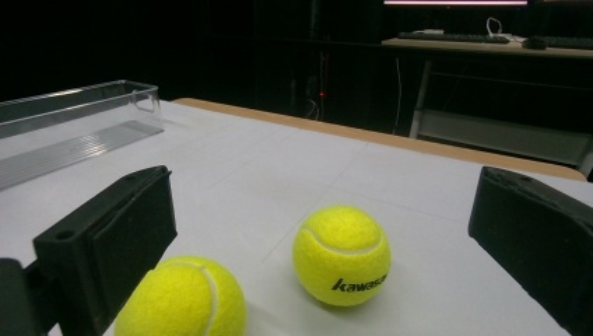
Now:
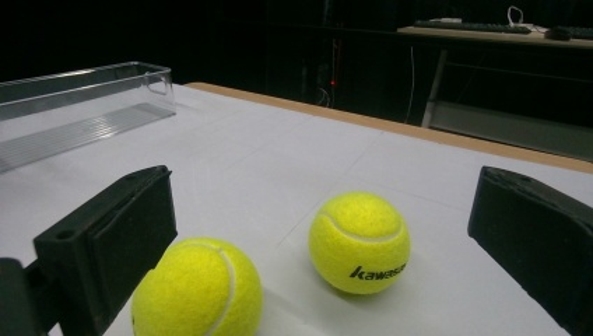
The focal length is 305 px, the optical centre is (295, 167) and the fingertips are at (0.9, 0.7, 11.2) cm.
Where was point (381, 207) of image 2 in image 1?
[360, 220]
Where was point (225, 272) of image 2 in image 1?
[208, 290]
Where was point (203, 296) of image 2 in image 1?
[185, 314]
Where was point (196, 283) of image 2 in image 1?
[178, 302]
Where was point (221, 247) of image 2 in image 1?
[204, 265]
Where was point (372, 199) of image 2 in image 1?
[352, 212]
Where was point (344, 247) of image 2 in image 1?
[325, 260]
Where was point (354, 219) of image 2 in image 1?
[334, 232]
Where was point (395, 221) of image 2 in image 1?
[374, 234]
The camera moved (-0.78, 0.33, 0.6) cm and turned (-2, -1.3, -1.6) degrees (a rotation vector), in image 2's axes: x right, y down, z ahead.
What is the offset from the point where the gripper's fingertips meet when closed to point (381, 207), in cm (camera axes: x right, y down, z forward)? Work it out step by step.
In image 1: (360, 220)
Lens distortion: small
Corrected for the turn = (360, 220) rotated by (2, 1.3, 1.6) degrees = (366, 211)
Disparity in x = 366 - 381 = -15 px
Pixels from centre = 366 - 295 = 71 px
Depth = (focal length * move right - pixels from centre * move ahead) / disparity = (305 * (-0.78) - 71 * 0.6) / (-15) = (-237.9 - 42.6) / (-15) = -280.5 / (-15) = 18.7 cm
Right of the camera = (x - centre x) * depth / focal length = (381 - 295) * 18.7 / 305 = 5.3 cm
Down from the camera = (y - centre y) * depth / focal length = (207 - 167) * 18.7 / 305 = 2.5 cm
Offset = (right, down, depth) - fingertips = (5.3, 2.5, 18.7) - (0.9, 0.7, 11.2) = (4.4, 1.8, 7.5) cm
Would closing now pinch that exact spot? no
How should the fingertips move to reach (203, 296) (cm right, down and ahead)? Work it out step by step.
In image 1: (185, 314)
Lens distortion: small, but the point shifts too little to triangulate reliably
Estimated depth ≈ 13.4 cm
Right of the camera = (x - centre x) * depth / focal length = (203 - 295) * 13.4 / 305 = -4.0 cm
Down from the camera = (y - centre y) * depth / focal length = (296 - 167) * 13.4 / 305 = 5.7 cm
Offset = (right, down, depth) - fingertips = (-4.0, 5.7, 13.4) - (0.9, 0.7, 11.2) = (-4.9, 5.0, 2.2) cm
Would closing now pinch that exact spot? no
